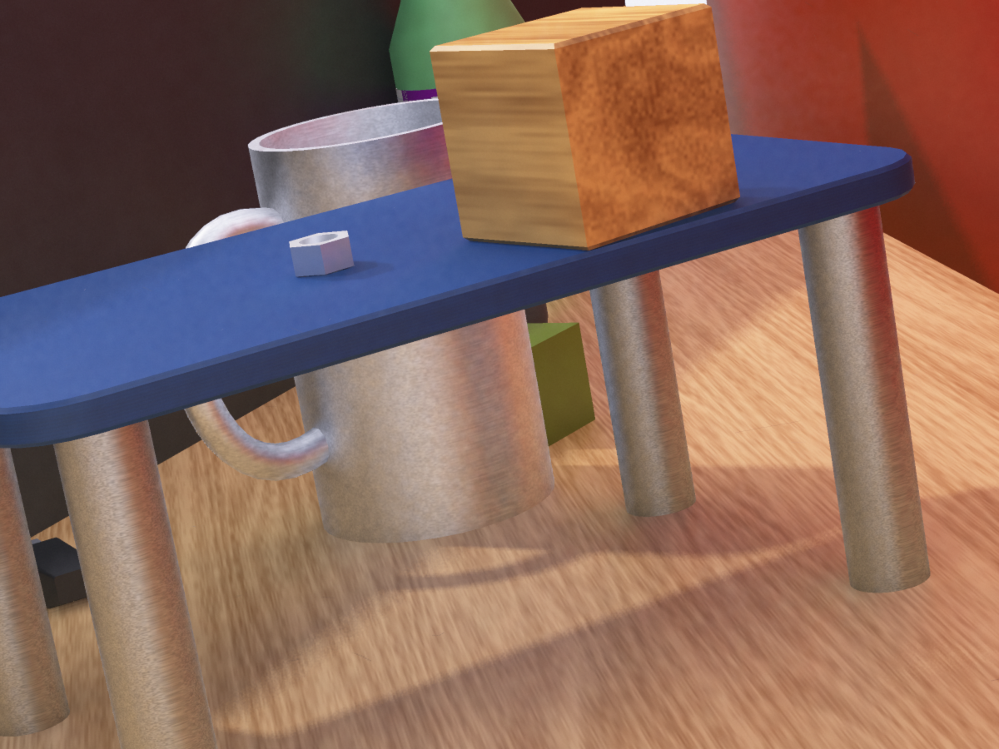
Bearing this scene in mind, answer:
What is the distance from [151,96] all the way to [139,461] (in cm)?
34.3

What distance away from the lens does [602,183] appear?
525 millimetres

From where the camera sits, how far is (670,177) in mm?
536

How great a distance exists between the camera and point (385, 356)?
2.192ft

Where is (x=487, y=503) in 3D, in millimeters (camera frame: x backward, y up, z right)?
(-681, -34, -3)

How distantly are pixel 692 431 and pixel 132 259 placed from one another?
18.8cm

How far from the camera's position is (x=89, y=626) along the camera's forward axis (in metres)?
0.658

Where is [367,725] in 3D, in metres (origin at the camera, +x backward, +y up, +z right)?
(-0.556, -0.076, -0.029)

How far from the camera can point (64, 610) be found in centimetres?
67.5

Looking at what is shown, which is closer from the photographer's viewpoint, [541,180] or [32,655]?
[541,180]

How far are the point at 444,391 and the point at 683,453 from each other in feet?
0.212

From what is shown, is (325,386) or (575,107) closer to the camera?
(575,107)

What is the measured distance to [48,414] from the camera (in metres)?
0.475

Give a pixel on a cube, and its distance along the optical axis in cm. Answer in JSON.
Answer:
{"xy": [586, 126], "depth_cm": 52.2}

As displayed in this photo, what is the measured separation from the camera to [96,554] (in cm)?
48.8

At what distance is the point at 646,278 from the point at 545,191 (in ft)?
0.411

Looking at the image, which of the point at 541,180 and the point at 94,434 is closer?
the point at 94,434

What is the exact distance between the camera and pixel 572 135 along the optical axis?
1.705 ft
